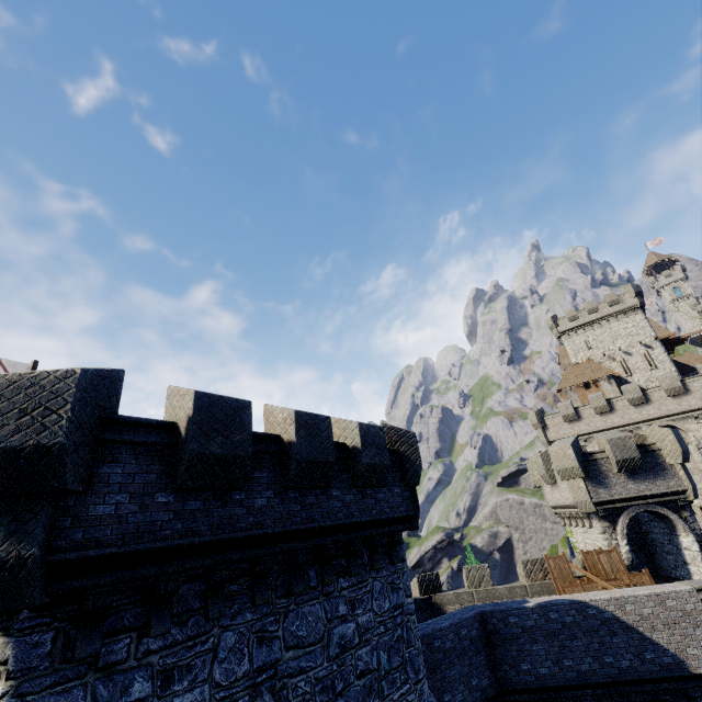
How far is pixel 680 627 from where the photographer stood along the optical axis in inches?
529

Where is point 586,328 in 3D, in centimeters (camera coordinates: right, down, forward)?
(3364, -322, 5019)

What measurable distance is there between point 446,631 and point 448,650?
1.90 feet

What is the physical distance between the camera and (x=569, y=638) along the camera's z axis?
1389 centimetres

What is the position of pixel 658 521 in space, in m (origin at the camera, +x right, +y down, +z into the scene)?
(17.57, 9.74, 20.05)

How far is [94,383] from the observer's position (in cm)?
578

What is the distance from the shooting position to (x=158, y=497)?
6.12m

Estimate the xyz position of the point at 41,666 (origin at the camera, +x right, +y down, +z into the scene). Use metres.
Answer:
(-4.17, 4.25, 4.73)

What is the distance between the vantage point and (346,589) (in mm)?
9055

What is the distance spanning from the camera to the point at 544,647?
45.6ft

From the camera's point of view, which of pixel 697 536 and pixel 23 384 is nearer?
pixel 23 384

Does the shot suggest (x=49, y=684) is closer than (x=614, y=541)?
Yes

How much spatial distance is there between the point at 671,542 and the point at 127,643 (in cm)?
2596

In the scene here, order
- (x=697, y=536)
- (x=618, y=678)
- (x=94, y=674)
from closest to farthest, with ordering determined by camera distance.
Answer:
1. (x=94, y=674)
2. (x=618, y=678)
3. (x=697, y=536)

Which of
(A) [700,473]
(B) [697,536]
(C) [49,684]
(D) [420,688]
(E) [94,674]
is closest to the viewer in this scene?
(C) [49,684]

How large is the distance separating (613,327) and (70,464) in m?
59.0

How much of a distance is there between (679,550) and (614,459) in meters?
5.57

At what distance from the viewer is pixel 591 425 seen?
36438 mm

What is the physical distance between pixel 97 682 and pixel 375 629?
21.6ft

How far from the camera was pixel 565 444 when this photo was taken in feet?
66.6

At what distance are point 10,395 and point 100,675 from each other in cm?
430

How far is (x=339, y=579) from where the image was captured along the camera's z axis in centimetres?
902

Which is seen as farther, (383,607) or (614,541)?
(614,541)
